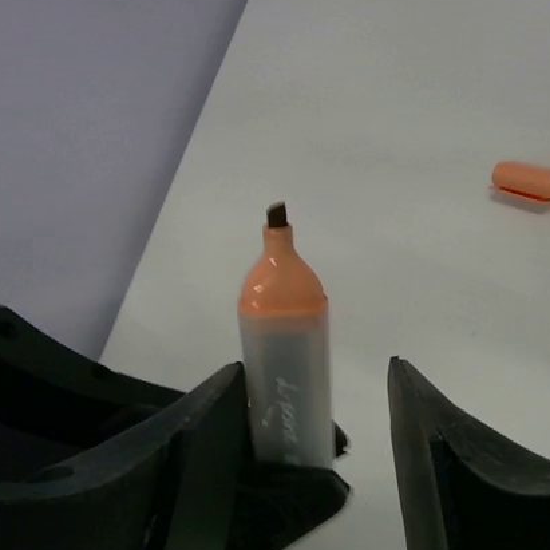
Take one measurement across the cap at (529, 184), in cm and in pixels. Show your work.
True span ≈ 1.9 cm
Endpoints: (527, 197), (534, 164)
Span in the image = sqrt((534 - 527)^2 + (197 - 164)^2) = 34 px
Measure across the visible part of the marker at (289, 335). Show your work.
True span ≈ 2.3 cm
Endpoints: (241, 338), (328, 334)
Span in the image = sqrt((328 - 241)^2 + (338 - 334)^2) = 87 px
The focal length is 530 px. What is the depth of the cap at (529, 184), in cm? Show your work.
Depth = focal length * true span / span in the image = 530 * 1.9 / 34 = 29.6 cm
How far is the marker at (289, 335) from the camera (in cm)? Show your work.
Depth = focal length * true span / span in the image = 530 * 2.3 / 87 = 14.0 cm
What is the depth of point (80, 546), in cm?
5.6
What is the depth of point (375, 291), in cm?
37.8
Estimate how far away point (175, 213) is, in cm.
59.5
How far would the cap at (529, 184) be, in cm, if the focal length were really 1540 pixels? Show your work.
Depth = focal length * true span / span in the image = 1540 * 1.9 / 34 = 86.1 cm
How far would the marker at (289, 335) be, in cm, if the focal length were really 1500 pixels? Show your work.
Depth = focal length * true span / span in the image = 1500 * 2.3 / 87 = 39.7 cm
